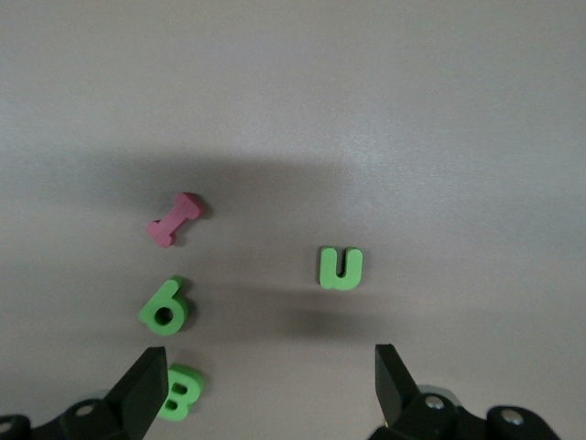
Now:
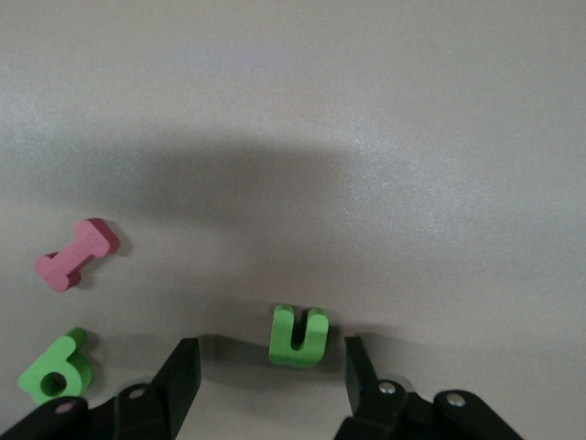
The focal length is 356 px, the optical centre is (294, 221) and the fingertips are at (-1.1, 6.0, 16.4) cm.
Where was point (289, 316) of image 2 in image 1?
[333, 253]
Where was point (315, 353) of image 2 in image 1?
[354, 278]
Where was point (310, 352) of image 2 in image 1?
[351, 278]
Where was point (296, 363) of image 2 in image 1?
[341, 287]
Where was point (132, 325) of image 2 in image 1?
[216, 271]
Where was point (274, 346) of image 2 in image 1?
[323, 275]
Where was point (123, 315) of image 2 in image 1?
[209, 265]
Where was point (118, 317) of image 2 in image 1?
[206, 267]
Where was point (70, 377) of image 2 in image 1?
[176, 310]
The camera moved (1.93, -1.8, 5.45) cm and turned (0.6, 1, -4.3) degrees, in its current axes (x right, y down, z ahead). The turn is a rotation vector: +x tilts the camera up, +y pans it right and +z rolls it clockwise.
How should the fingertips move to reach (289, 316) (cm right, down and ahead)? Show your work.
Match in image 1: (333, 253)
Lens distortion: small
Corrected for the turn = (333, 253) rotated by (-0.6, -1, 4.3) degrees = (324, 259)
Parallax in y = 259 - 316 = -57 px
Pixels from centre = 259 - 221 = 38 px
Depth = (focal length · move down - pixels from centre · move ahead) / parallax = (356 · (-1.8) - 38 · 5.45) / (-57) = (-640.8 - 207.1) / (-57) = -847.9 / (-57) = 14.9 cm
Right of the camera = (x - centre x) · depth / focal length = (289 - 294) · 14.9 / 356 = -0.2 cm
Down from the camera = (y - centre y) · depth / focal length = (316 - 221) · 14.9 / 356 = 4.0 cm
Offset = (right, down, depth) - fingertips = (-0.2, 4.0, 14.9) - (-1.1, 6.0, 16.4) = (0.9, -2.0, -1.5) cm
Between the fingers? no
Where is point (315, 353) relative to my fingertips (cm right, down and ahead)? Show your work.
Match in image 1: (354, 278)
Lens distortion: small
Corrected for the turn = (354, 278) rotated by (-0.6, -1, 4.3) degrees = (343, 286)
Parallax in y = 286 - 353 = -67 px
Pixels from centre = 286 - 221 = 65 px
Depth = (focal length · move down - pixels from centre · move ahead) / parallax = (356 · (-1.8) - 65 · 5.45) / (-67) = (-640.8 - 354.25) / (-67) = -995.05 / (-67) = 14.9 cm
Right of the camera = (x - centre x) · depth / focal length = (315 - 294) · 14.9 / 356 = 0.9 cm
Down from the camera = (y - centre y) · depth / focal length = (353 - 221) · 14.9 / 356 = 5.5 cm
Offset = (right, down, depth) - fingertips = (0.9, 5.5, 14.9) - (-1.1, 6.0, 16.4) = (2.0, -0.5, -1.5) cm
Between the fingers? yes
